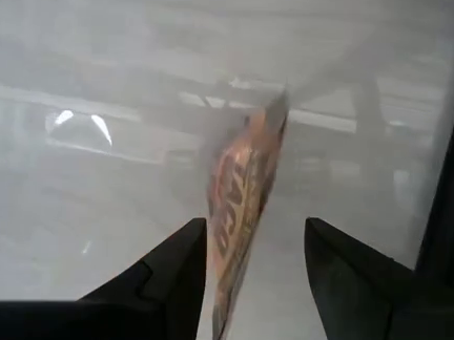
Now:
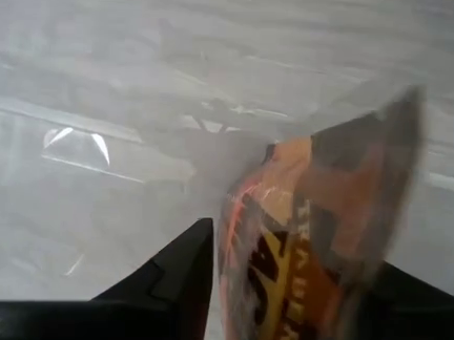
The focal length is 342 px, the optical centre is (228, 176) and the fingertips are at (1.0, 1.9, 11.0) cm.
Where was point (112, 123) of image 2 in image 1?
[112, 106]
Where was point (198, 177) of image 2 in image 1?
[194, 149]
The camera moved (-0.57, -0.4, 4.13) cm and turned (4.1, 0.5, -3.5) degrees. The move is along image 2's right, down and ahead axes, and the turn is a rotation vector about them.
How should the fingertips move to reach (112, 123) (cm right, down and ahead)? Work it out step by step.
Match in image 1: (112, 106)
Lens distortion: too large to triangulate
Depth by eye ≈ 16.4 cm
Right of the camera = (x − centre x) × depth ÷ focal length = (112 − 228) × 16.4 ÷ 342 = -5.6 cm
Down from the camera = (y − centre y) × depth ÷ focal length = (123 − 176) × 16.4 ÷ 342 = -2.5 cm
From the fingertips = (right, down, depth) − fingertips = (-5.6, -2.5, 16.4) − (1.0, 1.9, 11.0) = (-6.6, -4.4, 5.4) cm
Between the fingers? no
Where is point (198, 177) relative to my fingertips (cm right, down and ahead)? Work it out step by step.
Match in image 1: (194, 149)
Lens distortion: small
With the camera's turn undone = (194, 149) rotated by (-4.1, -0.5, 3.5) degrees = (192, 171)
Shift in x = 192 − 198 = -6 px, too small to triangulate
Depth by eye ≈ 16.5 cm
Right of the camera = (x − centre x) × depth ÷ focal length = (198 − 228) × 16.5 ÷ 342 = -1.4 cm
Down from the camera = (y − centre y) × depth ÷ focal length = (177 − 176) × 16.5 ÷ 342 = 0.0 cm
From the fingertips = (right, down, depth) − fingertips = (-1.4, 0.0, 16.5) − (1.0, 1.9, 11.0) = (-2.4, -1.9, 5.5) cm
Between the fingers? no
